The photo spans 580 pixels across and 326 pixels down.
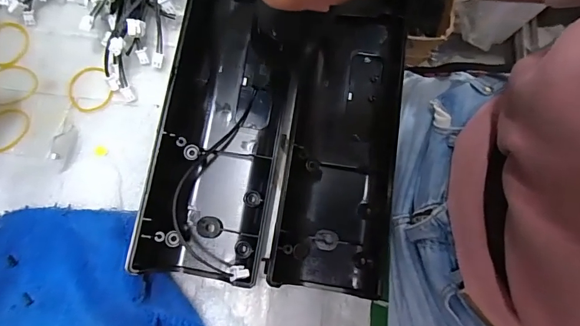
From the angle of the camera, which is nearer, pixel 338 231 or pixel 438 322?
pixel 338 231

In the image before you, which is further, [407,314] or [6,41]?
[407,314]

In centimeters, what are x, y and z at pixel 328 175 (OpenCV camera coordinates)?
(2.4, 0.8, 25.2)

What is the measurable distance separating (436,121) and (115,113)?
0.31 m

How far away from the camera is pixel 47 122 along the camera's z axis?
25.0 cm

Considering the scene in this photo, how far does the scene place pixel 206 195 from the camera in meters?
0.25

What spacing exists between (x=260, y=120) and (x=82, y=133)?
113mm

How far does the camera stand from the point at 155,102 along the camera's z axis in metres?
0.26

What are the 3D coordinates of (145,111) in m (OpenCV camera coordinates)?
(-0.095, -0.034, 0.259)

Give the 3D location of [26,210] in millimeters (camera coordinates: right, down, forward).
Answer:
(-152, 28, 229)

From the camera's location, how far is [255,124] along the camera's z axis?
0.838ft

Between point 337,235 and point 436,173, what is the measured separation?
0.21 meters

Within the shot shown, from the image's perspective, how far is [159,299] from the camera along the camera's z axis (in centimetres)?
22.3

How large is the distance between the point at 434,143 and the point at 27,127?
0.36m

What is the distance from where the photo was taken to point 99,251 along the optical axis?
0.23 metres

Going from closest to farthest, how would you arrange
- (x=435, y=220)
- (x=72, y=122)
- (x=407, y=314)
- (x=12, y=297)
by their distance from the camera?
(x=12, y=297) → (x=72, y=122) → (x=435, y=220) → (x=407, y=314)

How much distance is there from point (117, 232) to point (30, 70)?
12.4 centimetres

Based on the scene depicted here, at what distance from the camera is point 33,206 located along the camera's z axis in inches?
9.19

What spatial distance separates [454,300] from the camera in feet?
1.26

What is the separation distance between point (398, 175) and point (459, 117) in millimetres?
93

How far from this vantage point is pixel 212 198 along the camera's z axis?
0.25 meters

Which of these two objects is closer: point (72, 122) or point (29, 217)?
point (29, 217)

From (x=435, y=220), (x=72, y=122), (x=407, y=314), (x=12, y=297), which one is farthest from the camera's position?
(x=407, y=314)
